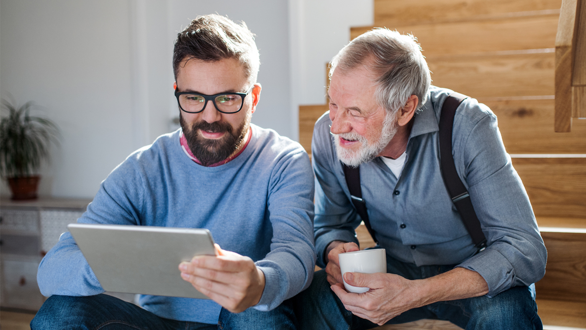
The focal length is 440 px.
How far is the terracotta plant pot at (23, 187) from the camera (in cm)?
298.4
